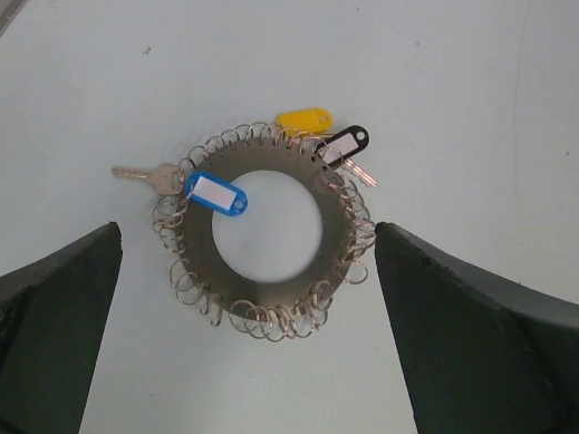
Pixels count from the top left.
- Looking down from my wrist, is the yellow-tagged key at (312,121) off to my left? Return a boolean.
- false
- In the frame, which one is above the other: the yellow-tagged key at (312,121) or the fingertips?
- In the frame, the yellow-tagged key at (312,121) is above the fingertips.
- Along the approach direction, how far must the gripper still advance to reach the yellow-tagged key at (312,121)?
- Around 18 centimetres to go.
